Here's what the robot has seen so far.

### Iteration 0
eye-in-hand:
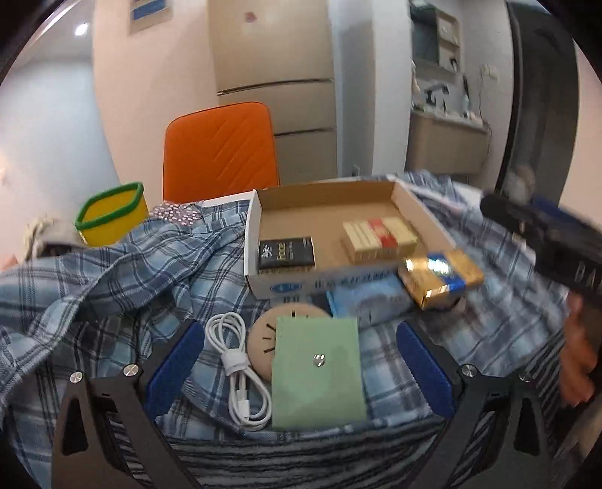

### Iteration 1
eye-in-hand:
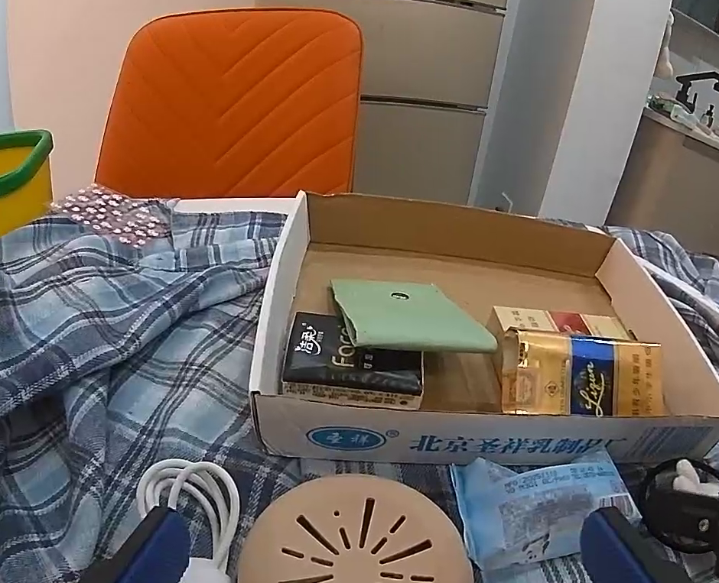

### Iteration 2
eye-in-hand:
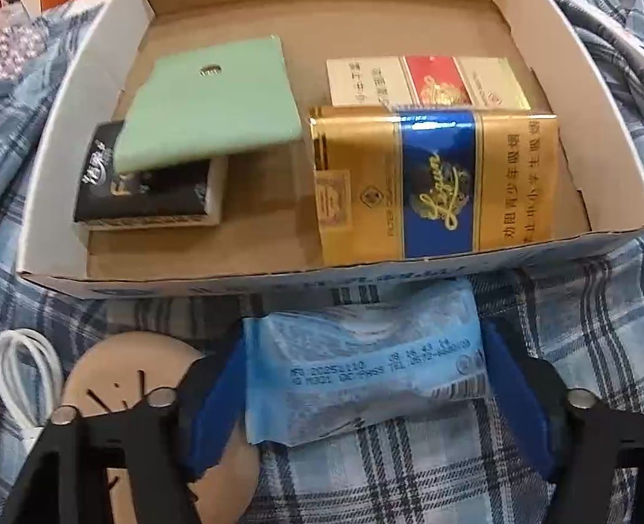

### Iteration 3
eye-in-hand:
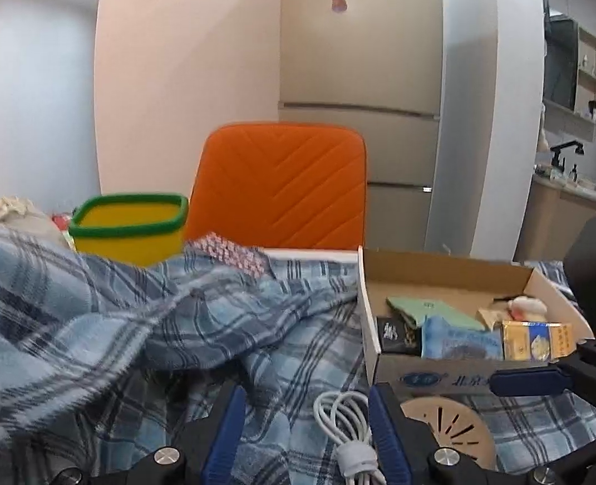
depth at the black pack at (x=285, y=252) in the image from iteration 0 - 266 mm
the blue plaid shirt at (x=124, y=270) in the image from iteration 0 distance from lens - 187 mm
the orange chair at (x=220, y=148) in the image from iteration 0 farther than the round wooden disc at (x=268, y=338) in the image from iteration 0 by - 369 mm
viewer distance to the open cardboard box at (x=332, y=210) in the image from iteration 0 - 366 mm
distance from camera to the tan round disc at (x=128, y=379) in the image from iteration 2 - 115 mm
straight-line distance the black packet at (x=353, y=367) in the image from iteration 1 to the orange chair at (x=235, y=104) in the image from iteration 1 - 472 mm
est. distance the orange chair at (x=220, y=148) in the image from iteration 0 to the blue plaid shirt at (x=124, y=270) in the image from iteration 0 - 486 mm
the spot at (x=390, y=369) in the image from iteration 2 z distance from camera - 102 mm
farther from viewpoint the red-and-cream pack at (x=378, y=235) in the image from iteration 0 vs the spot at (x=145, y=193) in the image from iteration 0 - the spot at (x=145, y=193) in the image from iteration 0
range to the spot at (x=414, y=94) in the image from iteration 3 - 995 mm
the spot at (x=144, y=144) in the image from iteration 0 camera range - 1194 mm
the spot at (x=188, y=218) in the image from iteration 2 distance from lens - 135 mm
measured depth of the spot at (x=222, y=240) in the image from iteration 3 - 424 mm
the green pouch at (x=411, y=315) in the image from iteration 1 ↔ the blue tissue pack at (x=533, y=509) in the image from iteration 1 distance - 116 mm
